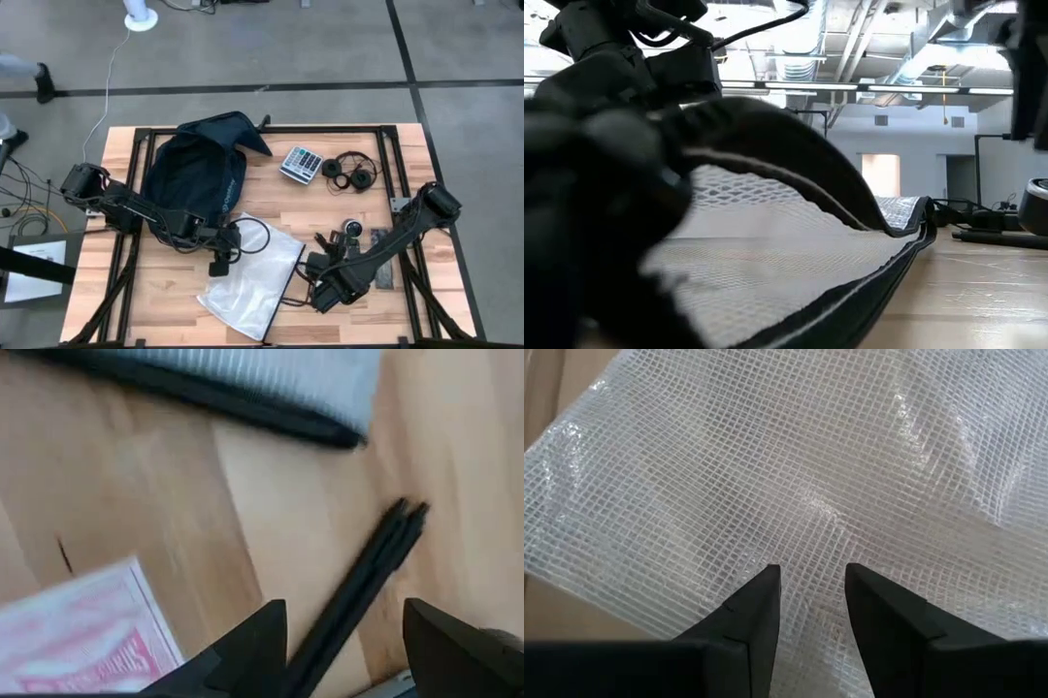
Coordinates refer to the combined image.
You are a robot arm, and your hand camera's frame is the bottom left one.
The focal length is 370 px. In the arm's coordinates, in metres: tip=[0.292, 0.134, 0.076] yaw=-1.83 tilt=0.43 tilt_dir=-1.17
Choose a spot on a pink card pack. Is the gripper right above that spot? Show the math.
Pink card pack: at (69, 644)
Going straight down, the gripper lands at: (277, 573)
Error right in the picture ~ -0.088 m
Error up in the picture ~ -0.019 m
Picture right, in the arm's axes = (cos(yaw), sin(yaw)) = (cos(-1.83), sin(-1.83)) = (-0.256, -0.967)
Picture up, in the arm's axes = (-sin(yaw), cos(yaw)) = (0.967, -0.256)
Move = error right * picture right + error up * picture up = -0.088 * (-0.256, -0.967) + (-0.019) * (0.967, -0.256) = (0.004, 0.090) m
Goal = tip + move = (0.292, 0.134) + (0.004, 0.090) = (0.296, 0.224) m
Length of the move = sqrt(0.004**2 + 0.090**2) = 0.090 m
Lined up (within 0.02 m)? 0.090 >= 0.02, so no
